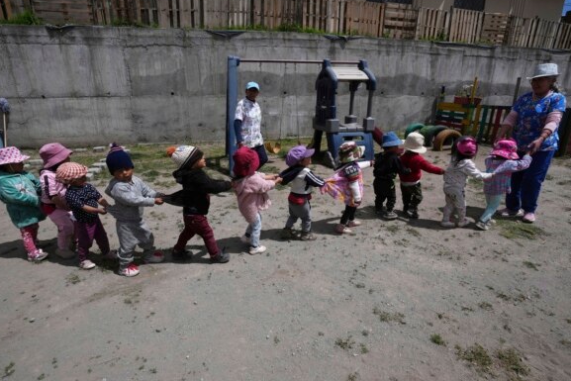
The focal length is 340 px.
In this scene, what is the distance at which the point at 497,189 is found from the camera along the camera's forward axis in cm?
483

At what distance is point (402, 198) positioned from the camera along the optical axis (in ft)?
18.8

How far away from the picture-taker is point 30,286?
3533 mm

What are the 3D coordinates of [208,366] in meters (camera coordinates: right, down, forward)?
(-0.58, 1.32, 2.60)

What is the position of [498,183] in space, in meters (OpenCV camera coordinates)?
(2.96, -0.10, 4.82)

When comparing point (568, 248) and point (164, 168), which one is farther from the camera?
point (164, 168)

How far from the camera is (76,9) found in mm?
8787

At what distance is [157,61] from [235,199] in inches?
219

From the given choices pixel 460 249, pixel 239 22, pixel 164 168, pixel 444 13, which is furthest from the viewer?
pixel 444 13

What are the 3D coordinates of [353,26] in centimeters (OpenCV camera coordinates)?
(228, -549, 1141)

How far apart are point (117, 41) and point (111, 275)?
7.53 m

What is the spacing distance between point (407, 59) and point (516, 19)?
18.7 ft

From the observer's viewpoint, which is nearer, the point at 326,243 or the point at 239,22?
the point at 326,243

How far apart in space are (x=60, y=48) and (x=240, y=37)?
4650mm

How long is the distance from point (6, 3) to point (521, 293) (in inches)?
471

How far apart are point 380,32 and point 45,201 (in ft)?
37.4

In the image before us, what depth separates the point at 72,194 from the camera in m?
3.54

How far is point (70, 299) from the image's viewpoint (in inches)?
132

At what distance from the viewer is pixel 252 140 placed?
6.23 metres

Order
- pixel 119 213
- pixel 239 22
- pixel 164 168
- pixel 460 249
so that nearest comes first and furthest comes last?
pixel 119 213
pixel 460 249
pixel 164 168
pixel 239 22

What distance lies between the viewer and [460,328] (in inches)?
119

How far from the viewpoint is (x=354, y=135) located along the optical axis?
25.4 ft

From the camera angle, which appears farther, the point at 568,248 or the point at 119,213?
the point at 568,248
